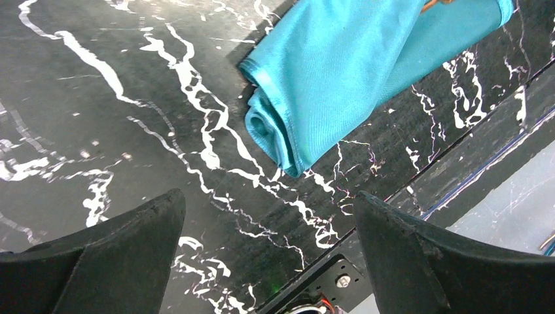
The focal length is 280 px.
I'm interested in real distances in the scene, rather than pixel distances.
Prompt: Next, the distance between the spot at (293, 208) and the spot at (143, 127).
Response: approximately 0.160 m

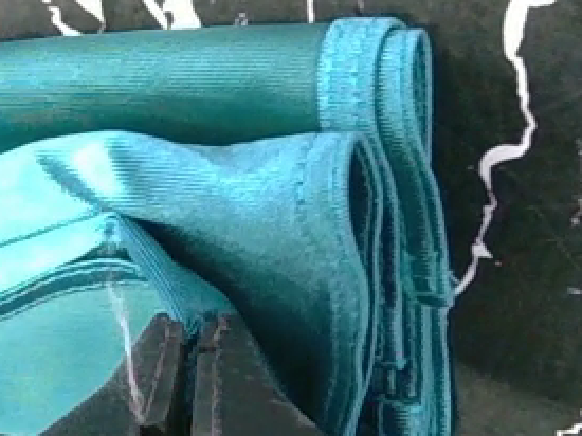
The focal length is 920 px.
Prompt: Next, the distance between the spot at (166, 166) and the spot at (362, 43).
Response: approximately 0.037 m

